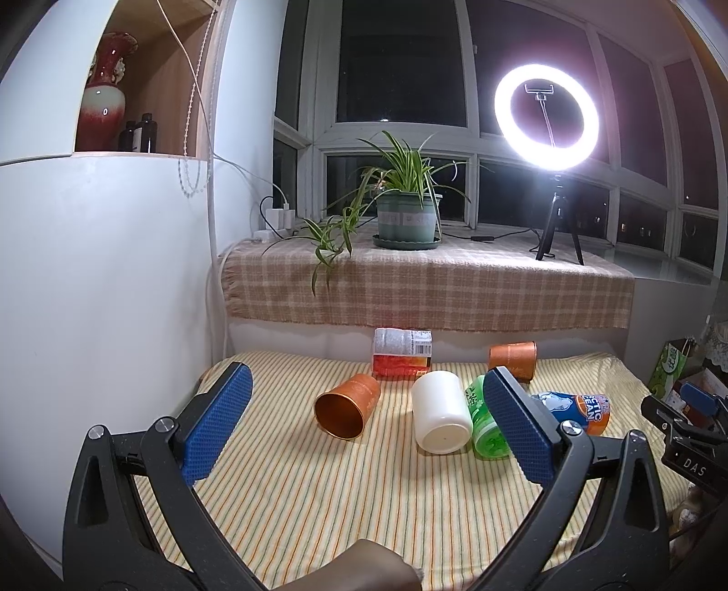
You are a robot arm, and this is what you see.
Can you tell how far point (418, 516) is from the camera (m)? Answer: 0.214m
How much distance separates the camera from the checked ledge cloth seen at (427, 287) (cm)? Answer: 48.6cm
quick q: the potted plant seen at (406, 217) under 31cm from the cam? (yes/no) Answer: No
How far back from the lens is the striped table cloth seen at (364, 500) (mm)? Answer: 237mm
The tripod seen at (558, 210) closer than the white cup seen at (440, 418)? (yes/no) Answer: No
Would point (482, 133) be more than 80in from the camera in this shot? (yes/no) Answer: No
